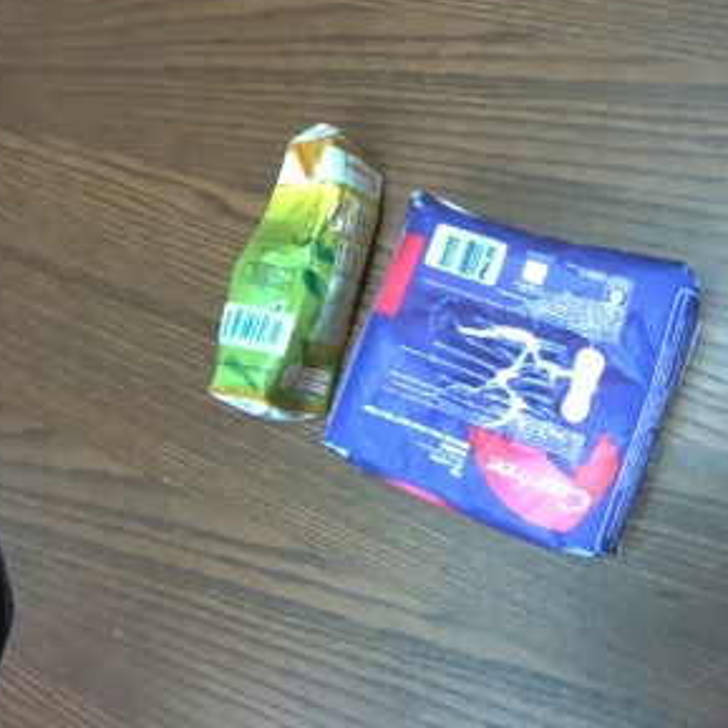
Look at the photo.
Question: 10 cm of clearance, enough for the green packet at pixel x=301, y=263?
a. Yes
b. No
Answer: a

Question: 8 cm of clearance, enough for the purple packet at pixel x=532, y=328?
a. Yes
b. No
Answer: b

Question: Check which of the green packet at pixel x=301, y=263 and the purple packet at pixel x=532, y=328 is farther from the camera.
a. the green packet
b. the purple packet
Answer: a

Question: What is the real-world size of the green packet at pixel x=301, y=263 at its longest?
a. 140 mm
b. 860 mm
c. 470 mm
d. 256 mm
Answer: a

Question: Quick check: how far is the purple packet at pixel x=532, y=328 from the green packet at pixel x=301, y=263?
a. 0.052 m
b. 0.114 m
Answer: b

